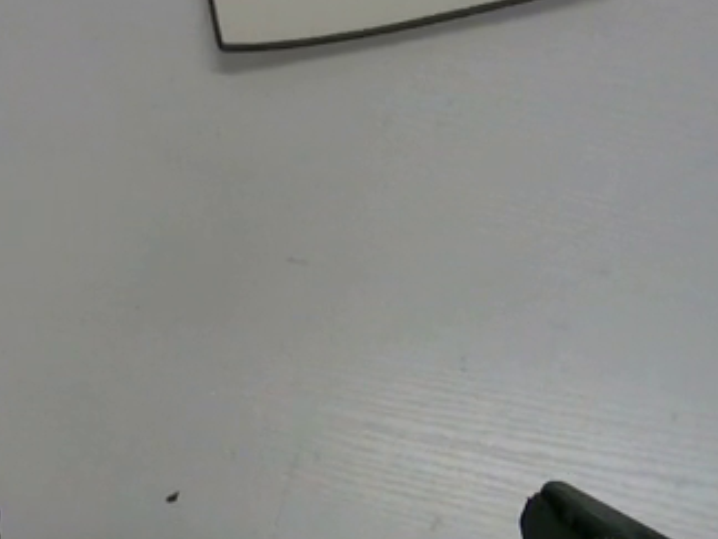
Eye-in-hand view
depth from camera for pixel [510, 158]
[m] around 0.456 m
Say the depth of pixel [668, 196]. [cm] around 45.0 cm
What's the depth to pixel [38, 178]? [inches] around 17.9 in
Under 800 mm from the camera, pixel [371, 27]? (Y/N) Y
